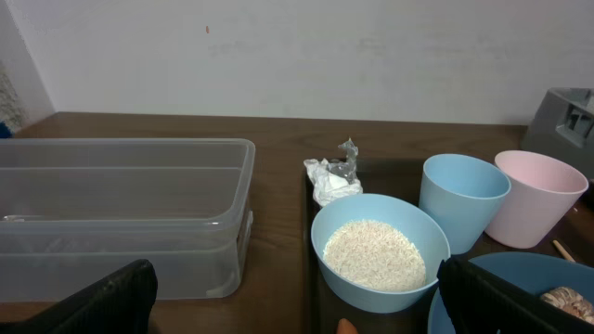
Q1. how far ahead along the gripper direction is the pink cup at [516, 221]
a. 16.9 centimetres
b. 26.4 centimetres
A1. a. 16.9 centimetres

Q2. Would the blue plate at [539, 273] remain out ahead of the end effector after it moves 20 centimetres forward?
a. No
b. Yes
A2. a. No

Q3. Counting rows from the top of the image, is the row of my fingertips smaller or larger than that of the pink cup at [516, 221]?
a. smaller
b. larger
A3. b. larger

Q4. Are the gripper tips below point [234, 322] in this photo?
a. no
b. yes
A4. a. no

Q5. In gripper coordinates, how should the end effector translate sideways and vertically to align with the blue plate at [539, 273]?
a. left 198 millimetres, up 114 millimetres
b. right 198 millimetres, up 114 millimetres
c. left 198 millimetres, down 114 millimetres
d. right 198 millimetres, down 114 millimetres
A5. d. right 198 millimetres, down 114 millimetres

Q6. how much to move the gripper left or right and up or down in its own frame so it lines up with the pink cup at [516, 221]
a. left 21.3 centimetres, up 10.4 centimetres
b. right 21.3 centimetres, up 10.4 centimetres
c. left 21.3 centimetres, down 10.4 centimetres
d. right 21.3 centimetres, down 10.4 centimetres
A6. d. right 21.3 centimetres, down 10.4 centimetres

